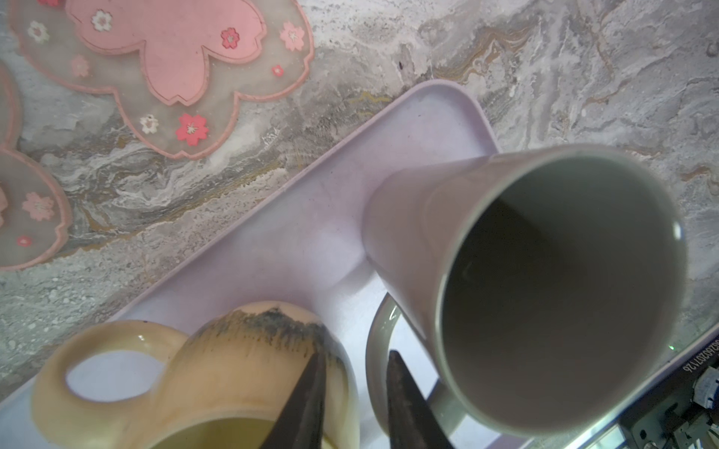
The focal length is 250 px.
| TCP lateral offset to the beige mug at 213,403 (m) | left by 0.048 |
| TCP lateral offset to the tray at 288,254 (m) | left by 0.044 |
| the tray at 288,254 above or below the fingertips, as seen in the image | above |
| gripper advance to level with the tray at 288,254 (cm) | 8.1 |
